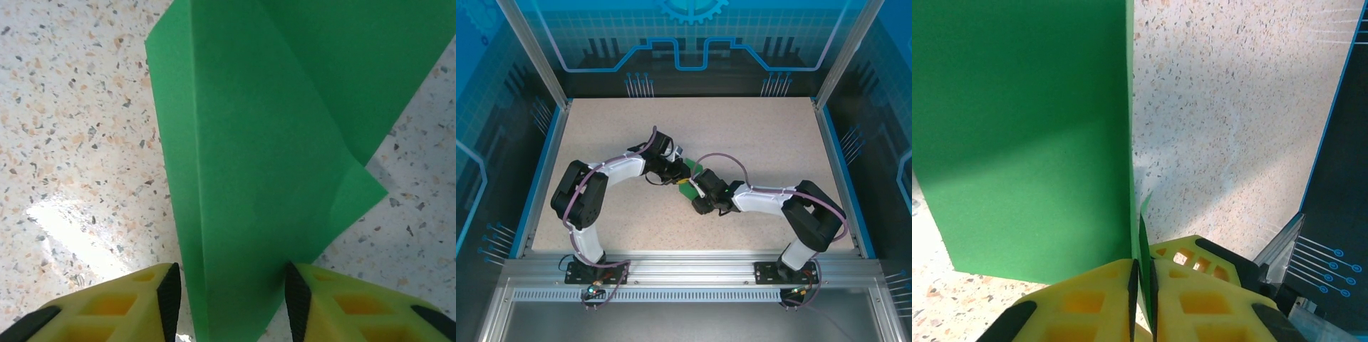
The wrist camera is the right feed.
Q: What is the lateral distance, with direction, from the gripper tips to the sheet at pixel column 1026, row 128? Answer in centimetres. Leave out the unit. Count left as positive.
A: 4.9
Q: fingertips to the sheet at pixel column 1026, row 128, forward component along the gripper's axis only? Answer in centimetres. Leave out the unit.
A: 4.2
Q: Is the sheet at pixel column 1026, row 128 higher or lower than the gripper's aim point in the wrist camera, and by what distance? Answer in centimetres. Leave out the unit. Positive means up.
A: 3.6
